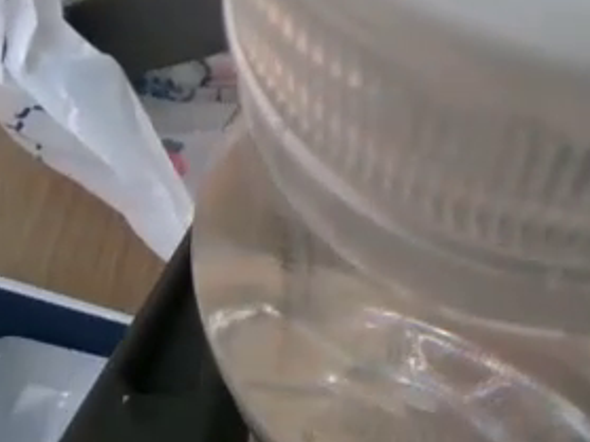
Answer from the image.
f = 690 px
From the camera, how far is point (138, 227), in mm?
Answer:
243 mm
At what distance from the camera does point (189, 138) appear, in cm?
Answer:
30.5 cm
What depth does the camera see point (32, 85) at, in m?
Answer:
0.214 m
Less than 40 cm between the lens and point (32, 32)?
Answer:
Yes
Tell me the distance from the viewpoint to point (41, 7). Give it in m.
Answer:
0.211 m
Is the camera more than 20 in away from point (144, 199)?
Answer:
No
